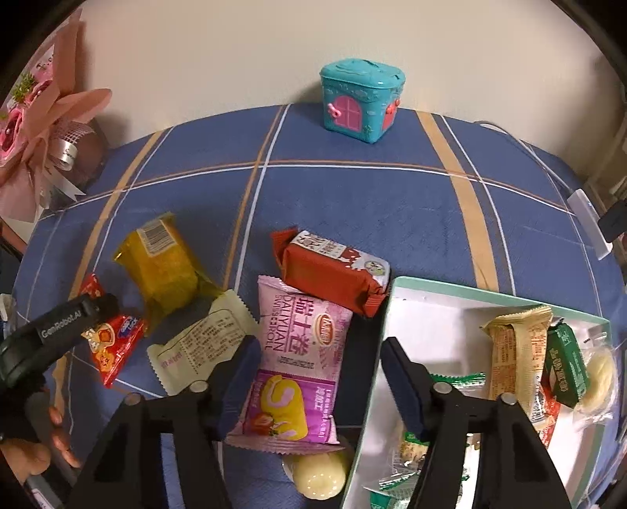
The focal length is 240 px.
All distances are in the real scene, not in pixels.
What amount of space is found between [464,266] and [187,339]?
0.22 m

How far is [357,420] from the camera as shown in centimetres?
13.3

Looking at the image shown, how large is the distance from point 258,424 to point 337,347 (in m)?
0.06

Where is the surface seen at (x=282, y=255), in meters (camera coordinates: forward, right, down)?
(0.139, -0.020, -0.012)

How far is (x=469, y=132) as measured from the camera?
0.855 ft

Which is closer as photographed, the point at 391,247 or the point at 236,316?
the point at 236,316

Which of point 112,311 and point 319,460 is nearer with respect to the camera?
point 319,460

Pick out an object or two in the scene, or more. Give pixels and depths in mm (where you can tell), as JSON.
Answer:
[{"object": "pink bouquet", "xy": [35, 129]}, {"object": "pale round sweet", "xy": [318, 474], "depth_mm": 92}, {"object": "teal toy house", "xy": [361, 98], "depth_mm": 190}, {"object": "dark red packet", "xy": [333, 270], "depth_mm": 133}, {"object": "pink Swiss-roll packet", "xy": [302, 360], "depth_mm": 120}, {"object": "white power strip", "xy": [588, 223]}]

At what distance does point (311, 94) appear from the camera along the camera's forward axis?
0.28 m

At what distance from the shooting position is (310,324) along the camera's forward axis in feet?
0.43

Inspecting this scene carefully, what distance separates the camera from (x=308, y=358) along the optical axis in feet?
0.40

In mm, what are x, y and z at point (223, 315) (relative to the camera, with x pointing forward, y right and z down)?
(154, -64, 27)

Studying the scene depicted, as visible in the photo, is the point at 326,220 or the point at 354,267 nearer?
the point at 354,267

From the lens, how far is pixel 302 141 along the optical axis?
242 mm

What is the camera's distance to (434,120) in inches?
10.64

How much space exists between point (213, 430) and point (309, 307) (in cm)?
8.7

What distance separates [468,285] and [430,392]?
12.7cm

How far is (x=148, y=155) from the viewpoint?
26.7cm
